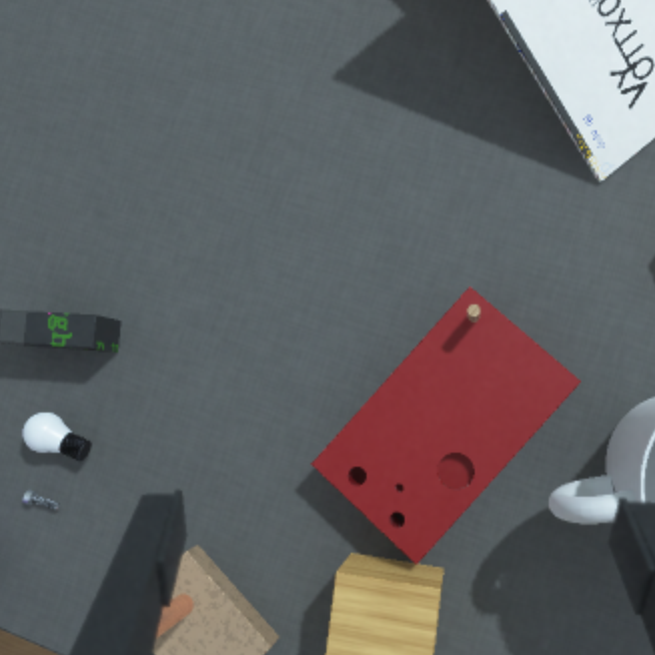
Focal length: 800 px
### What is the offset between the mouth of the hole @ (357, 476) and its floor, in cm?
about 1.2 centimetres

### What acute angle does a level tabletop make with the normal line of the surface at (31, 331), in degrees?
about 89 deg

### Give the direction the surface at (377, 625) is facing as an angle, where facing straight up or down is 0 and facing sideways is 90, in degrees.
about 0 deg

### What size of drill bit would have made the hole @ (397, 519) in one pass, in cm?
about 0.7 centimetres

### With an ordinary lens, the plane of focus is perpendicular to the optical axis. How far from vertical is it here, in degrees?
about 79 deg

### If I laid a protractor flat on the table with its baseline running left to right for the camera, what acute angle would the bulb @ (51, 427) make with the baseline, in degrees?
about 23 deg

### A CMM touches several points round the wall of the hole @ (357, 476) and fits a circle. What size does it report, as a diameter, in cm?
about 0.9 centimetres

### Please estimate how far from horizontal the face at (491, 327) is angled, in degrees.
about 0 deg

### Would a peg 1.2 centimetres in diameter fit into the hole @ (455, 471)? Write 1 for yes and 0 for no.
1

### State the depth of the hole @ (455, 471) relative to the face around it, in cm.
about 0.6 centimetres

